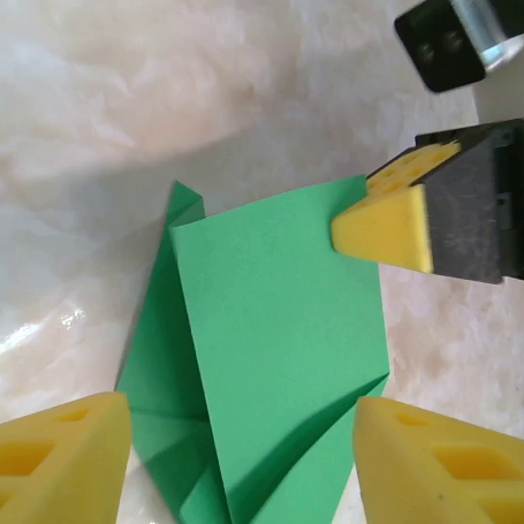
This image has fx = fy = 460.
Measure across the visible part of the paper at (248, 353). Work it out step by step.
Real size ≈ 10.9 cm
Edge pixels: (127, 359), (384, 348)
Apparent size = √((384 − 127)² + (359 − 348)²) = 257 px
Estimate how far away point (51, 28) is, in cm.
18.2
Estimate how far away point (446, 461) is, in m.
0.072
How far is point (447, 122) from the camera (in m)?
0.384
